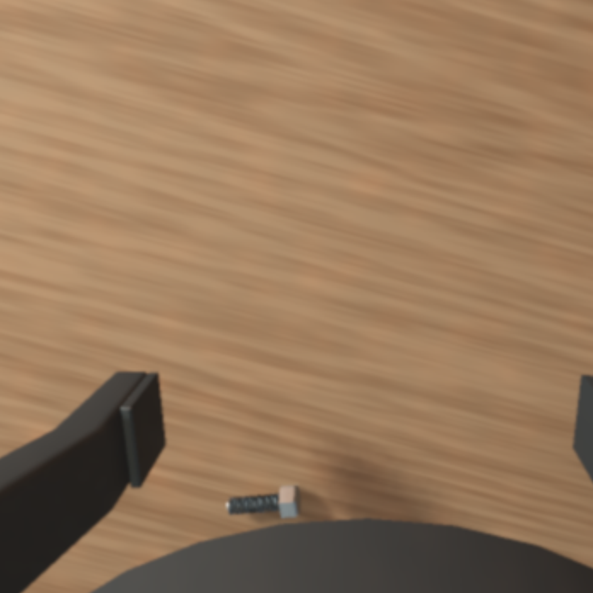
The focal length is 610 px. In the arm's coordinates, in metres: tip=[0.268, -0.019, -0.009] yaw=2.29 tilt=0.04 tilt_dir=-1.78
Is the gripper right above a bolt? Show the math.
Bolt: pixel (268, 503)
Where the gripper would land: (371, 355)
Gap right in the picture ≈ -0.032 m
Gap up in the picture ≈ -0.049 m
Picture right, in the arm's axes = (cos(yaw), sin(yaw)) = (cos(2.29), sin(2.29)) = (-0.659, 0.752)
Picture up, in the arm's axes = (-sin(yaw), cos(yaw)) = (-0.752, -0.659)
Move = gap right × picture right + gap up × picture up = -0.032 × (-0.659, 0.752) + (-0.049) × (-0.752, -0.659) = (0.058, 0.008) m
Goal = tip + move = (0.268, -0.019) + (0.058, 0.008) = (0.326, -0.011) m
Length of the move = √(0.058² + 0.008²) = 0.059 m
Lined up (within 0.02 m)? 0.059 ≥ 0.02, so no
